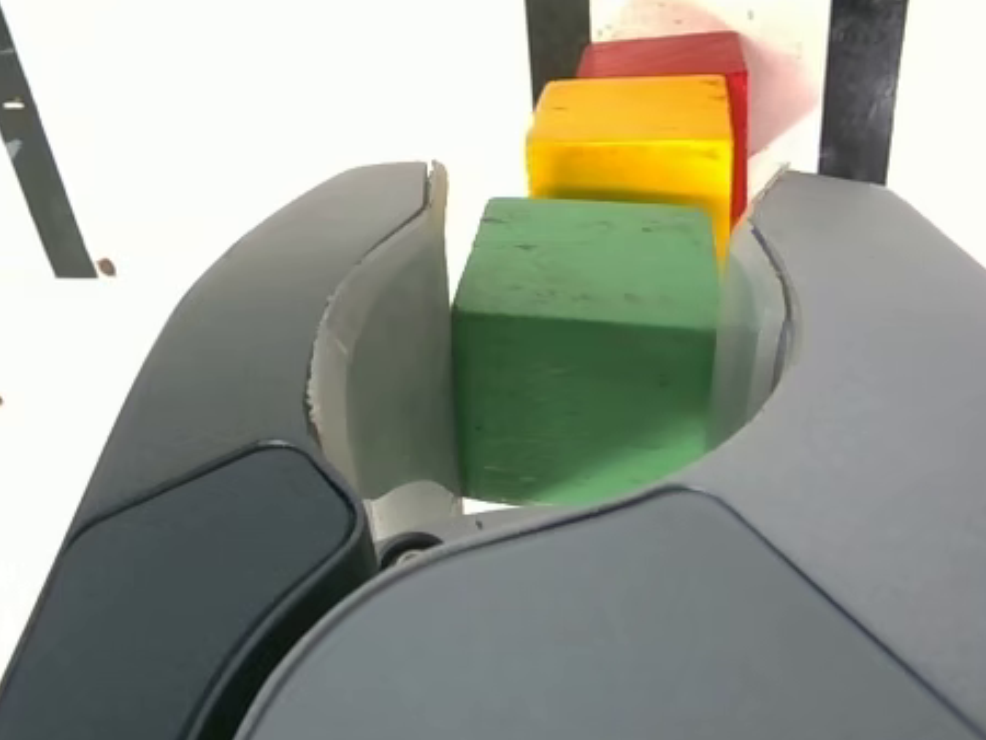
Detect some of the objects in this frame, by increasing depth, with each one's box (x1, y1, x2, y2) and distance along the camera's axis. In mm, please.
- yellow wooden block: [528, 77, 734, 258], 166 mm
- red wooden block: [576, 31, 749, 221], 218 mm

